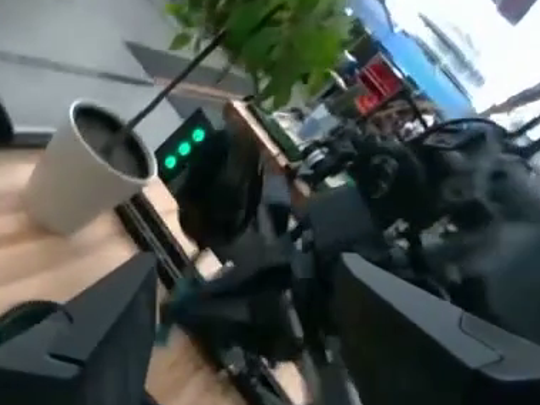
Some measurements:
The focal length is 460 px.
If I drew a straight line from the spot at (32, 89) to the spot at (148, 404), how long would it be (feet)? A rough figure will do. Digits only. -> 8
please estimate depth for the spot at (32, 89)
(Unit: feet) A rough figure will do. Digits only. -> 8
Which of the two, the spot at (144, 83) or the spot at (148, 404), is further from the camera? -> spot at (144, 83)
how far the spot at (165, 214) from the spot at (144, 83)
(Unit: feet) A rough figure will do. Digits only. -> 10
